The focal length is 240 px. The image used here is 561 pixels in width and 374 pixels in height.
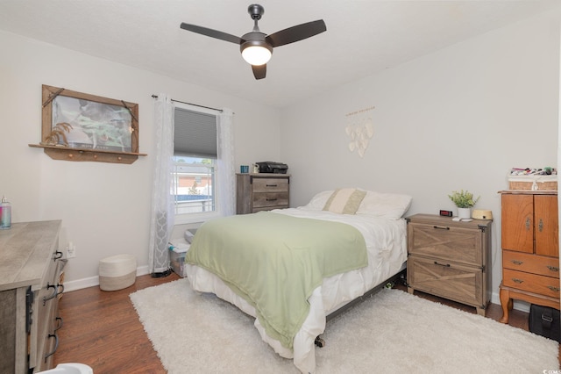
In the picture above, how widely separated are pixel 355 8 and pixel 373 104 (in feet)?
4.85

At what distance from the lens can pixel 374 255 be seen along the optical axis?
2.17 metres

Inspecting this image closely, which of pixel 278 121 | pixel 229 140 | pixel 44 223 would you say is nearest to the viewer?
pixel 44 223

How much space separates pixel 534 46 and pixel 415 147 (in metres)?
1.26

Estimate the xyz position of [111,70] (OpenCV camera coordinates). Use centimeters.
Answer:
(-207, -142, 295)

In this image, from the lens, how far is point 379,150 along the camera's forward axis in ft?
10.7

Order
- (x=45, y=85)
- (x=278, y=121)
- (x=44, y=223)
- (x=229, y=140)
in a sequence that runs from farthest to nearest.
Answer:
(x=278, y=121) → (x=229, y=140) → (x=45, y=85) → (x=44, y=223)

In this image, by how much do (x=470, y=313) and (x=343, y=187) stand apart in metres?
2.04

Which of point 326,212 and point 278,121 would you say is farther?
point 278,121

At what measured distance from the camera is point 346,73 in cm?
327

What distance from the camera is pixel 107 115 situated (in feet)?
9.55

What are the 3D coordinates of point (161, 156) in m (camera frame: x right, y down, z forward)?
(-1.59, -0.40, 3.22)

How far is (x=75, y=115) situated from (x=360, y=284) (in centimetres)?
347

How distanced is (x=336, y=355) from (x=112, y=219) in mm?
2886

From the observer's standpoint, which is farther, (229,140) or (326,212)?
(229,140)

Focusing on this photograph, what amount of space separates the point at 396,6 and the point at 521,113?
1.53 metres

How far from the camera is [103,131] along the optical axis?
2.89 meters

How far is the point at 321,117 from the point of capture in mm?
4004

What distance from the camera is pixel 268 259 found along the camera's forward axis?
1607mm

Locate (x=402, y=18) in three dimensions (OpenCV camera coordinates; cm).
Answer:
(111, -152, 218)

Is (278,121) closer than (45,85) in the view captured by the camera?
No

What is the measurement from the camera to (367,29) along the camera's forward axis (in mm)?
2314

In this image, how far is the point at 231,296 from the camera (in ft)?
6.71
